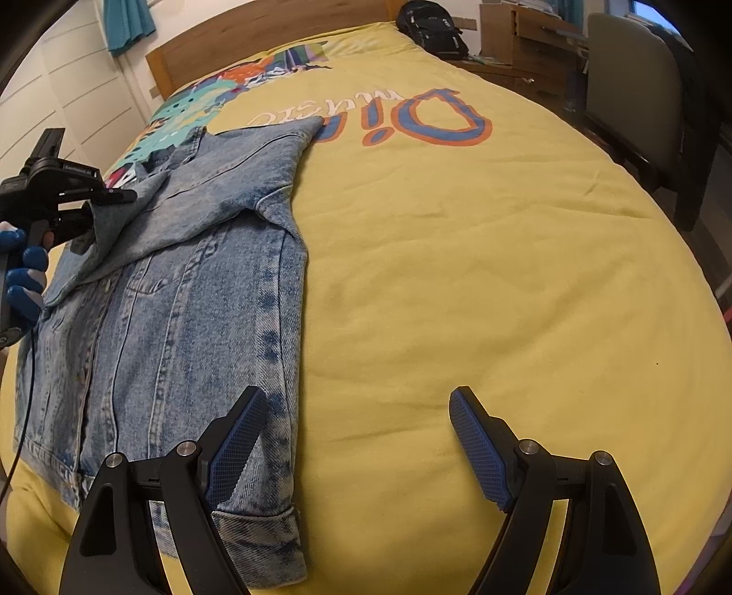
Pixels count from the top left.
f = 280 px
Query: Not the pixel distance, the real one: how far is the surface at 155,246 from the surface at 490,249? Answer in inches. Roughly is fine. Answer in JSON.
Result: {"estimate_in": 12}
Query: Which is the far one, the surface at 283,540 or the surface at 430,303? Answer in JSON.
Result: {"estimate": "surface at 430,303"}
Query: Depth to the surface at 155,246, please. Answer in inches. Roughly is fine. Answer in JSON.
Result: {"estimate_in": 9}
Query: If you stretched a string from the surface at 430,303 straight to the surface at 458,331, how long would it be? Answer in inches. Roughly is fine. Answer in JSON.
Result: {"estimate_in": 1}
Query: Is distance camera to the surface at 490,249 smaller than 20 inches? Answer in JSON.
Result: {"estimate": true}
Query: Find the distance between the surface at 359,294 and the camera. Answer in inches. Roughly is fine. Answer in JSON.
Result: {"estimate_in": 6}
